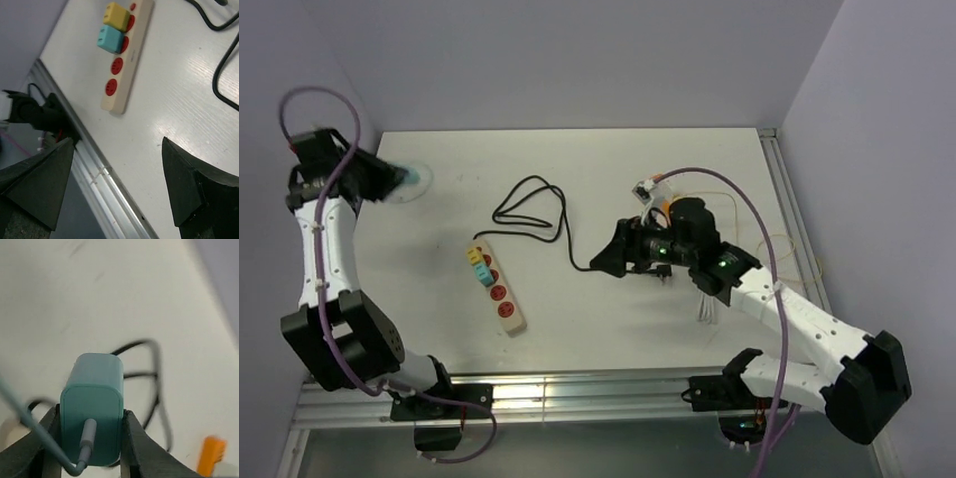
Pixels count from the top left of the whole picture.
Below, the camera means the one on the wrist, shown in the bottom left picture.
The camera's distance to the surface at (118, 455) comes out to 145 mm.
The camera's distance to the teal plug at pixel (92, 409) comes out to 137 mm.
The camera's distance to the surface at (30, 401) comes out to 372 mm.
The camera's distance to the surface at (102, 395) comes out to 136 mm.
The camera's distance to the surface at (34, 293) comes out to 354 mm.
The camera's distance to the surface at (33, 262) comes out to 348 mm.
